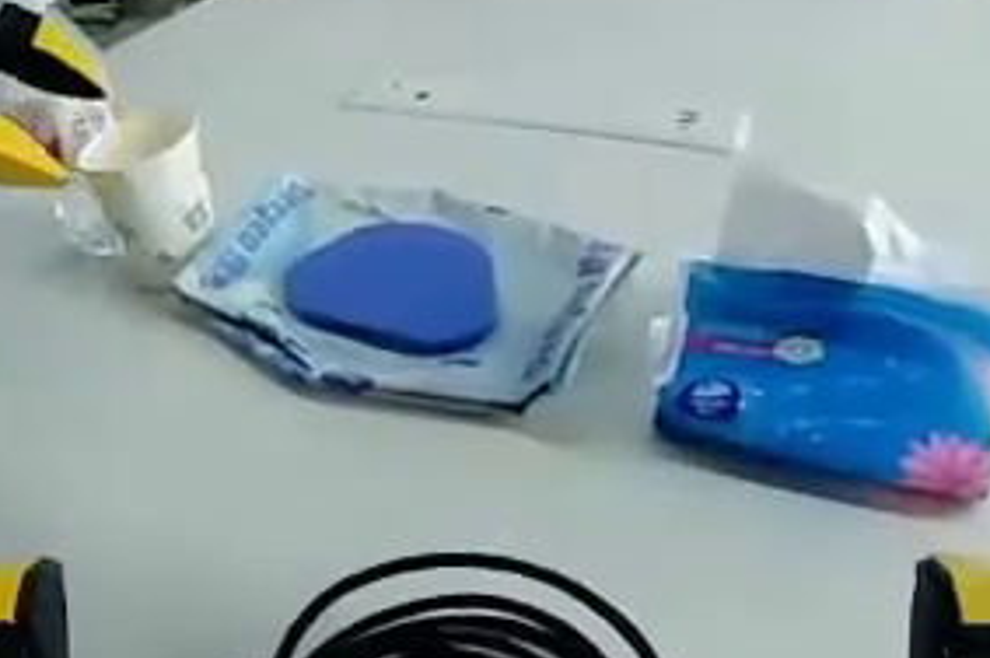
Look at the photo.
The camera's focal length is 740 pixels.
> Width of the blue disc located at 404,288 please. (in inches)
4.1
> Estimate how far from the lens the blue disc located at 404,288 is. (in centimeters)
34.8
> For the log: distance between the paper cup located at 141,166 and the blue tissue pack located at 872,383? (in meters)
0.342
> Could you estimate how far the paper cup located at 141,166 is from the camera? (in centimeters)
34.6
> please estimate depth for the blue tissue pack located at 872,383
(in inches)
9.5
